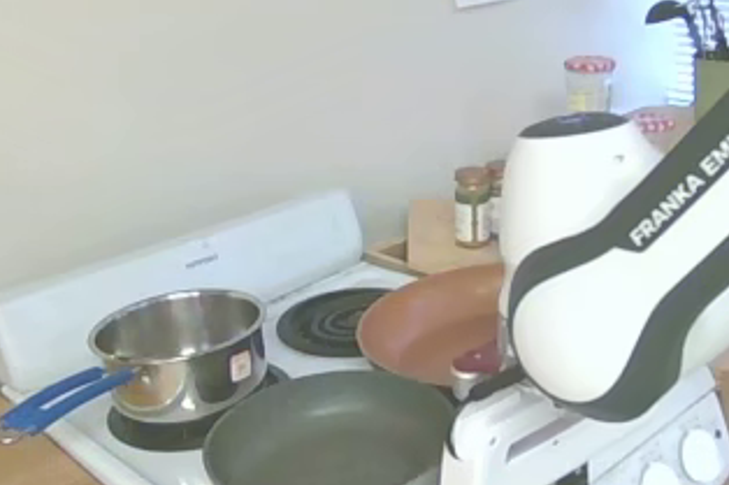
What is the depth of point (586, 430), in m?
0.644
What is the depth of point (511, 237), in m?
0.575
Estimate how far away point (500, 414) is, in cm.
58.5
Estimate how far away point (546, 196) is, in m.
0.547
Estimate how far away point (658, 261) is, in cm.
41.7
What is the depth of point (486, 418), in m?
0.583
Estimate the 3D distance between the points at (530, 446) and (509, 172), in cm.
18.5
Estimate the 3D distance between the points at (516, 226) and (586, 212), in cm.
4.6
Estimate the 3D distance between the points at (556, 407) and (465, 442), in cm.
7.1
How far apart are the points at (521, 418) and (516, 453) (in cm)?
2.7
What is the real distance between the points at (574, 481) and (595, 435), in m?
0.041
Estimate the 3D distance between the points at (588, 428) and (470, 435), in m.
0.110
